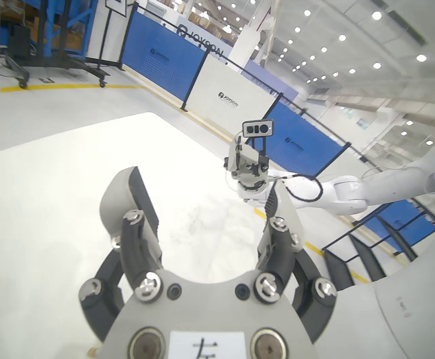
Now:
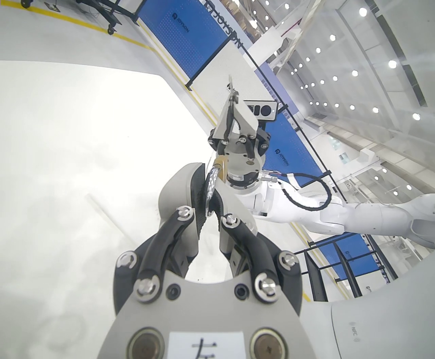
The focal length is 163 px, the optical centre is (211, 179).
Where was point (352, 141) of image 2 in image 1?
[365, 104]
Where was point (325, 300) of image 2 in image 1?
[385, 279]
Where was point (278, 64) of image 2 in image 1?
[263, 56]
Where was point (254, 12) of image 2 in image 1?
[224, 18]
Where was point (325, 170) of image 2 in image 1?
[344, 143]
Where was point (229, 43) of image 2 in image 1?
[209, 56]
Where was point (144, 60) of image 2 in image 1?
[139, 98]
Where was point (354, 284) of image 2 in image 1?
[411, 254]
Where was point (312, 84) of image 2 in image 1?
[303, 63]
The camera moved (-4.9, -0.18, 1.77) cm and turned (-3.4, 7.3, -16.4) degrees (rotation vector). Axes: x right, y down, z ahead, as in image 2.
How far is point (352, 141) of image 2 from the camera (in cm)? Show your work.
Match in image 1: (365, 104)
Lens distortion: too large to triangulate
Estimated depth ≈ 486.1 cm
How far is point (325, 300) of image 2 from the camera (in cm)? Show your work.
Match in image 1: (385, 279)
Lens distortion: too large to triangulate
Estimated depth ≈ 146.9 cm
